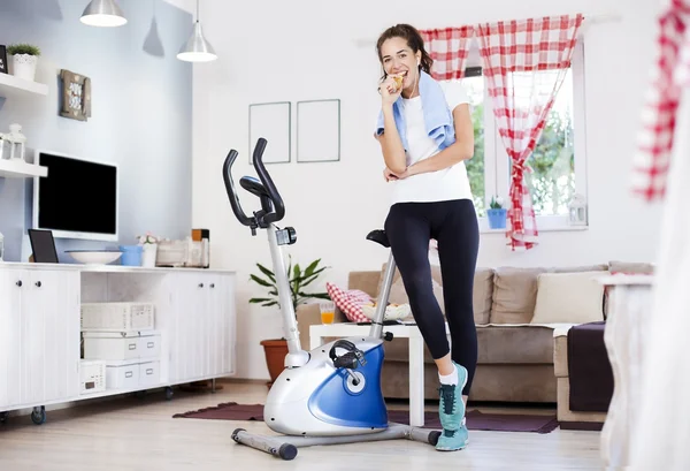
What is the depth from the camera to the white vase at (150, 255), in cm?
539.5
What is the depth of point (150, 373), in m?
5.049
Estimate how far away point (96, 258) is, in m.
4.922
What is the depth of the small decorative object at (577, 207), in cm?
557.4
